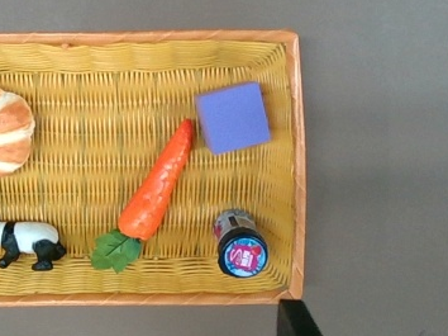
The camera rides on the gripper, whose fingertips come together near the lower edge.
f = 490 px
Tell me how to nudge the arm so it's aiming right at the croissant seen at column 0, row 117.
Left 15.7 cm, up 5.8 cm
Say whether the basket seen at column 110, row 95 is less than 90 cm from the pincer tips. (Y/N)
Y
How far is the croissant seen at column 0, row 117 from me, looking through this camera?
50.0 cm
